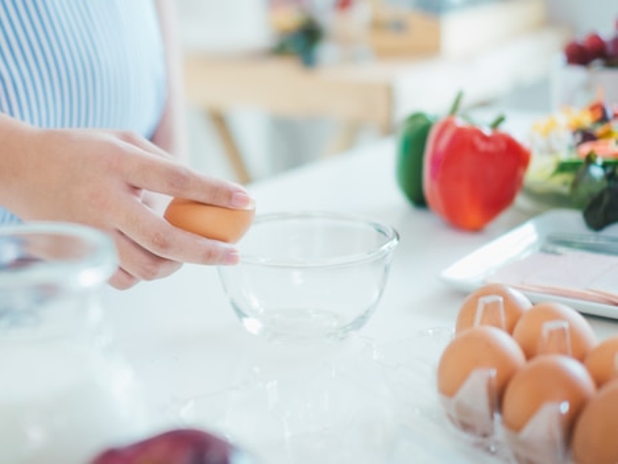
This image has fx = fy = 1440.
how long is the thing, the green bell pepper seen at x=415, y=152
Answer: 10.3cm
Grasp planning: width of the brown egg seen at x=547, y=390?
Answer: 4.6cm
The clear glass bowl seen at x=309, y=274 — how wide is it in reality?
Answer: 11.5cm
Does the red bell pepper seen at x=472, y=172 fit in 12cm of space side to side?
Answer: Yep
